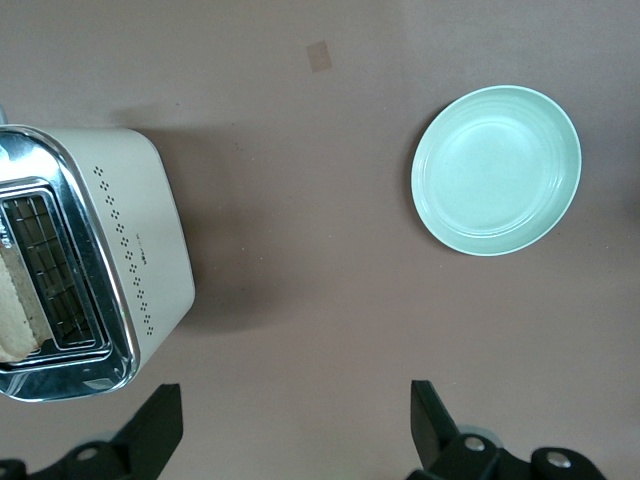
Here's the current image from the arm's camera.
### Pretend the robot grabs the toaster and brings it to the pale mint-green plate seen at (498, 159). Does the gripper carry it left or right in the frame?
right

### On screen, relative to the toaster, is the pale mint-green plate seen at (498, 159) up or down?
up

